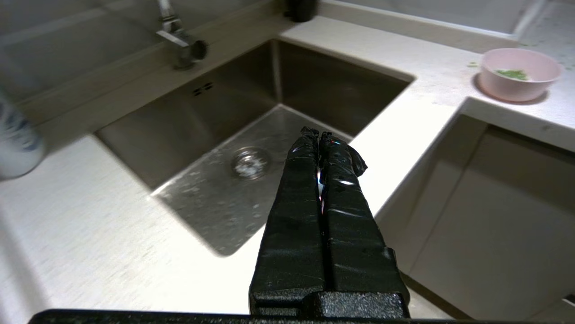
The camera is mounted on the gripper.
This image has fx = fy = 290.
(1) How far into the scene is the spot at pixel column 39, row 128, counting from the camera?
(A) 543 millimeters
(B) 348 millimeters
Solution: A
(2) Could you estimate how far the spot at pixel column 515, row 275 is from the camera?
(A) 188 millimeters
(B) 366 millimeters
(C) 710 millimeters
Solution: C
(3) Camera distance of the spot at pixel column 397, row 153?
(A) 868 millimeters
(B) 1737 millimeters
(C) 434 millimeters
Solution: C
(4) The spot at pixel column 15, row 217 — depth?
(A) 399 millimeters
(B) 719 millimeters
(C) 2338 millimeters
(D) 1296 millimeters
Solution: A
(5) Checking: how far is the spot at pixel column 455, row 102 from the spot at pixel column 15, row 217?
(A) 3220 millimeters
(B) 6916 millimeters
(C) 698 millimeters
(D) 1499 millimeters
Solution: C
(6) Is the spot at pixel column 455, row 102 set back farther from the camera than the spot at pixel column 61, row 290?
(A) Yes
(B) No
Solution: A
